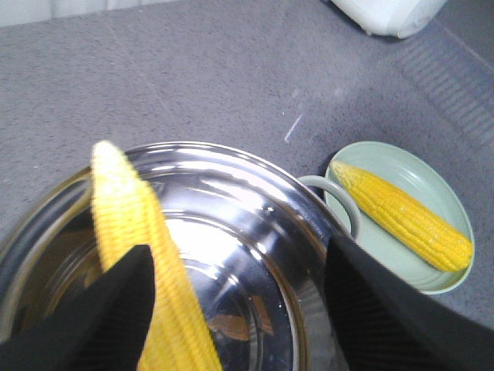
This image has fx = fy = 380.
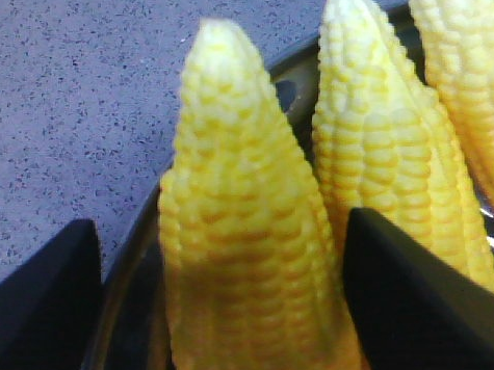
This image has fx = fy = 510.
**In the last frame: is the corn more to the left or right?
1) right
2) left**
1) right

